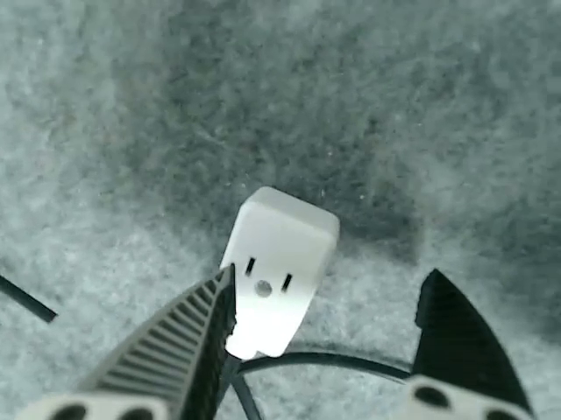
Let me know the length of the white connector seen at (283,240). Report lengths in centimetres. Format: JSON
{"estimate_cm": 5.9}
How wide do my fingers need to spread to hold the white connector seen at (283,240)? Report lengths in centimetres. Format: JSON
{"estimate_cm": 3.0}
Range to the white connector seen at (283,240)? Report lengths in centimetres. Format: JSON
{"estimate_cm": 11.5}
